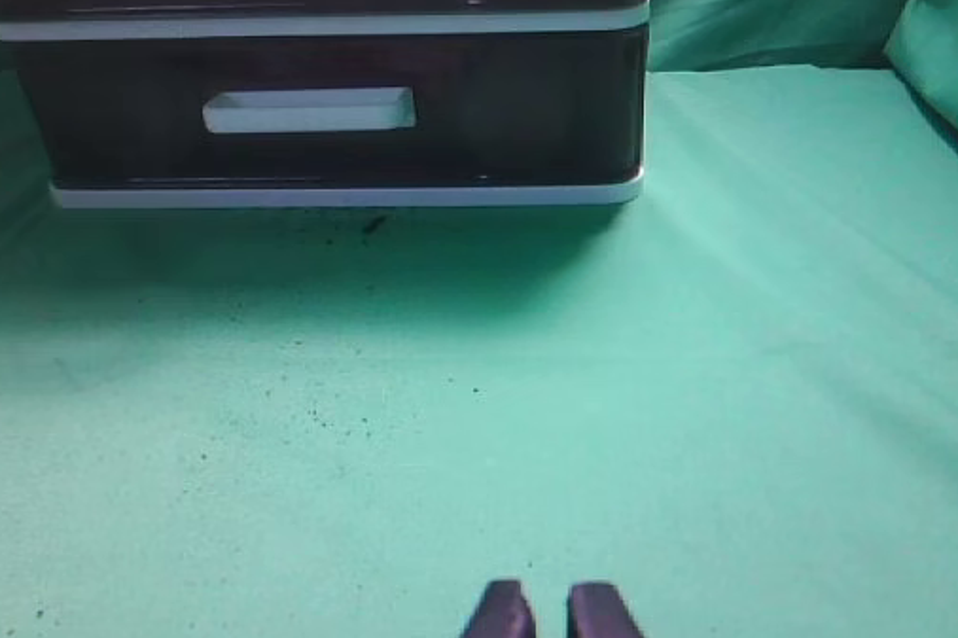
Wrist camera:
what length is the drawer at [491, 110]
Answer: 321 mm
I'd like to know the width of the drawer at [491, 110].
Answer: 77 mm
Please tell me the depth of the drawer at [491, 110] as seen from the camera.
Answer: 474 mm
